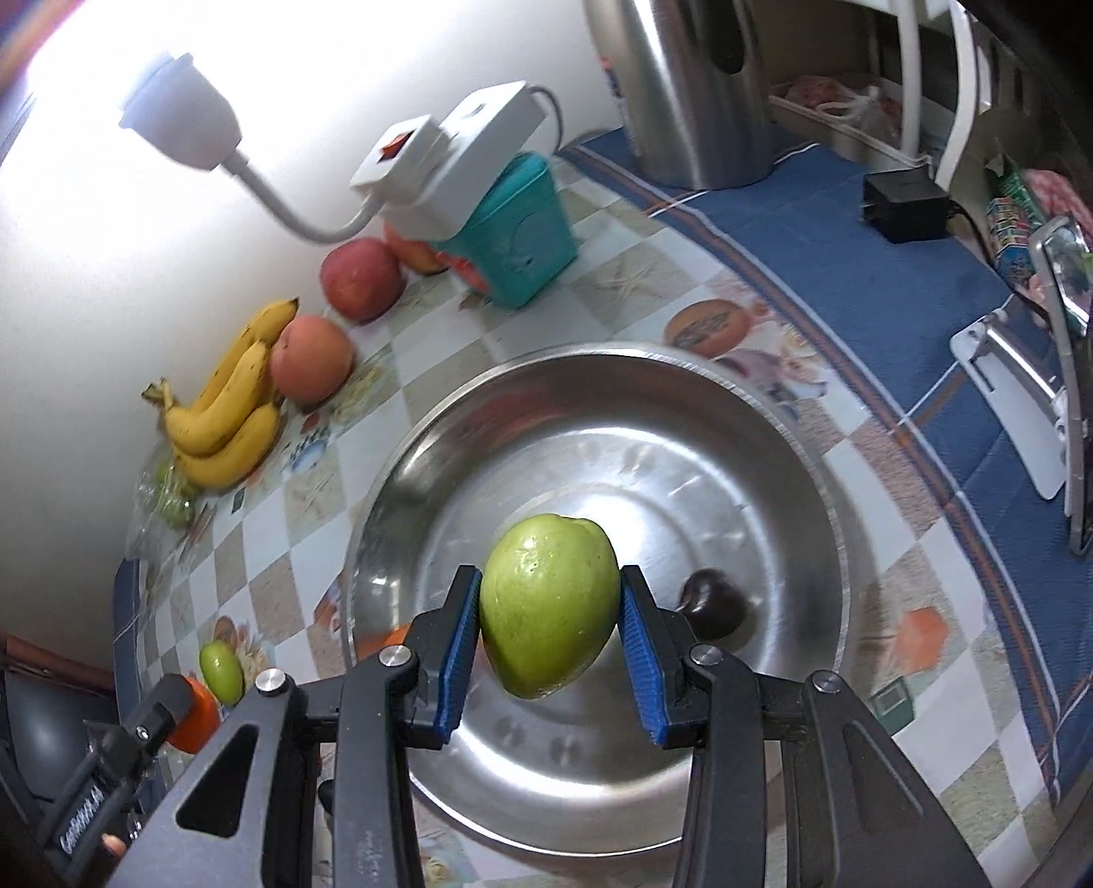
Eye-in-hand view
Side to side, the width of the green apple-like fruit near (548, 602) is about 4 cm.
